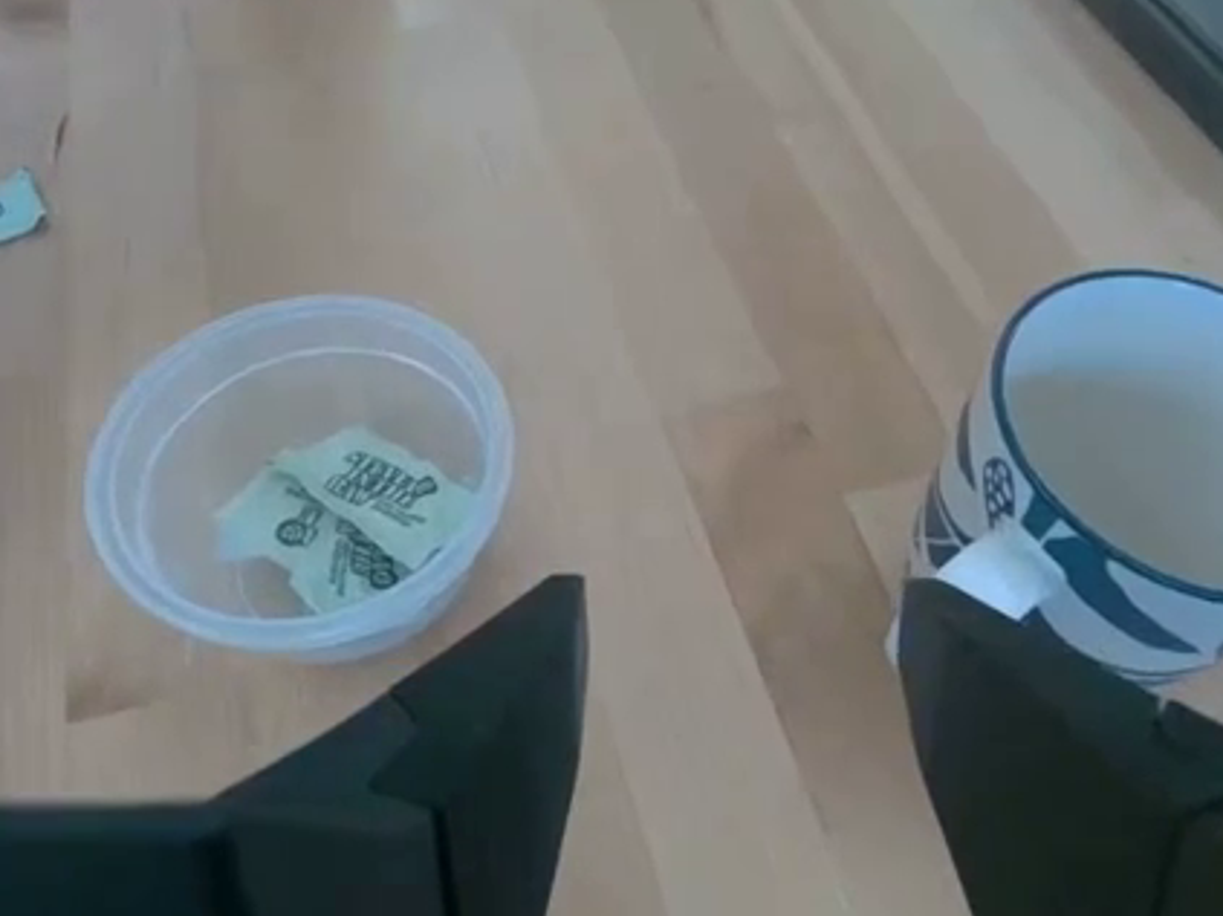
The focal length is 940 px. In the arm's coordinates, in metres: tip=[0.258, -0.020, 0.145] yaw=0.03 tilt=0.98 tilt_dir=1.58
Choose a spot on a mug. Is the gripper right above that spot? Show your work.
Mug: pixel (1163, 504)
Spot straight below the gripper: (676, 907)
Offset right in the picture ≈ 0.122 m
Offset up in the picture ≈ 0.085 m
Picture right, in the arm's axes = (cos(yaw), sin(yaw)) = (cos(0.03), sin(0.03)) = (1.000, 0.030)
Picture up, in the arm's axes = (-sin(yaw), cos(yaw)) = (-0.030, 1.000)
Move = offset right × picture right + offset up × picture up = 0.122 × (1.000, 0.030) + 0.085 × (-0.030, 1.000) = (0.119, 0.089) m
Target = tip + move = (0.258, -0.020) + (0.119, 0.089) = (0.377, 0.069) m
Length of the move = √(0.119² + 0.089²) = 0.149 m
Lined up (within 0.02 m)? 0.149 ≥ 0.02, so no
